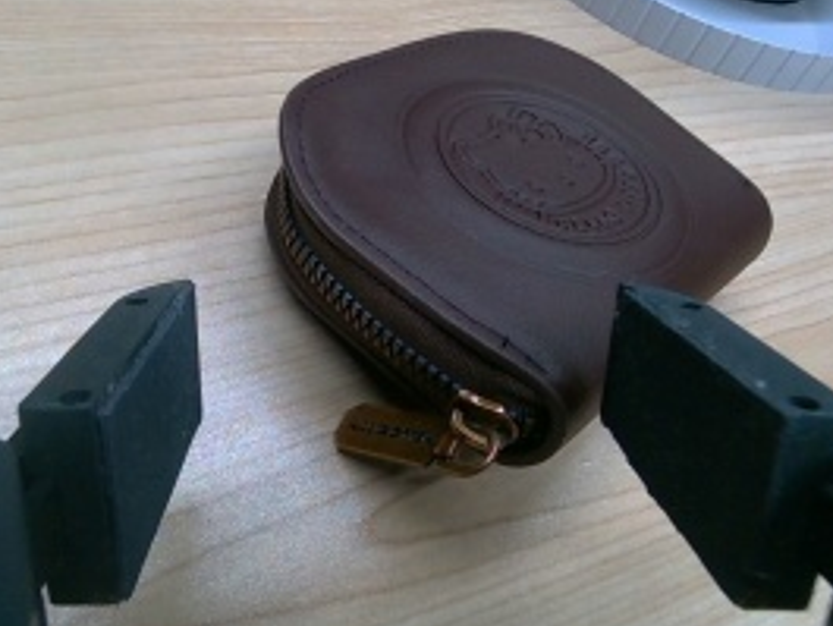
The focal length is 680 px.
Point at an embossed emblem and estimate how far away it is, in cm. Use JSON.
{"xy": [532, 155], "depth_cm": 14.3}
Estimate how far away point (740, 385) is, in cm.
7.1
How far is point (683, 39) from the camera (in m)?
0.237
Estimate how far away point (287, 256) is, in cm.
13.3
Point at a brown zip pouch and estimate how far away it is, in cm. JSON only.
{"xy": [495, 187], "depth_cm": 13.3}
